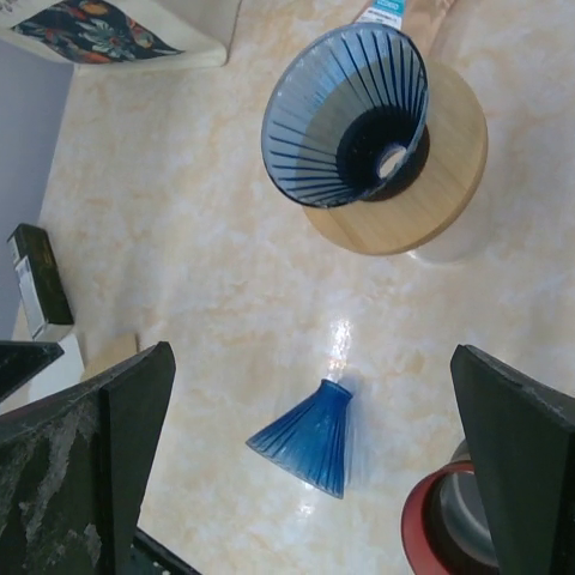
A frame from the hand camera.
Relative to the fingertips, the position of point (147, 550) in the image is lower.
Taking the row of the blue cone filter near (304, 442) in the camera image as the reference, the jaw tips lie above it.
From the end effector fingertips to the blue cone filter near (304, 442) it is 10 inches.
